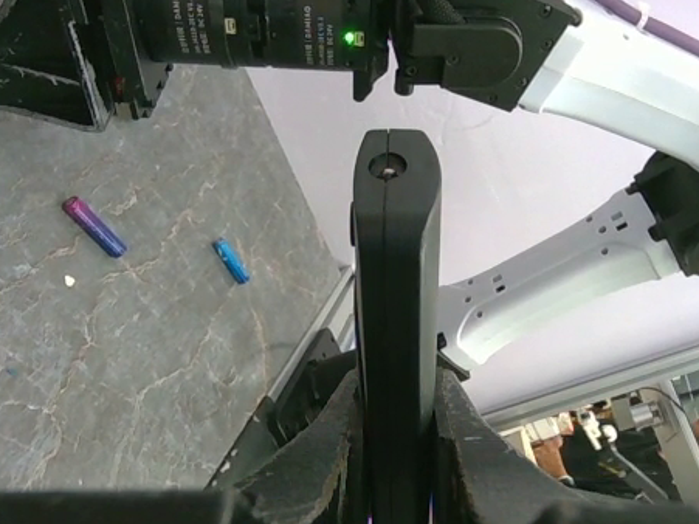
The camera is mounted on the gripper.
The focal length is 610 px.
Which one is deeper in the image, point column 366, row 292 or point column 612, row 124? point column 612, row 124
Which one is deeper in the image, point column 0, row 279 or point column 408, row 290? point column 0, row 279
Which one is deeper in the image, point column 476, row 258 or point column 358, row 393? point column 476, row 258
If I drew a straight line from point column 476, row 258 to point column 612, row 124, how long would it be? I need it in cm. Digits only. 50
Camera-to-point column 457, row 117 range? I need it in cm. Digits only. 78
Can you measure point column 0, row 279 to point column 408, row 290? I need it in cm. Digits only. 28
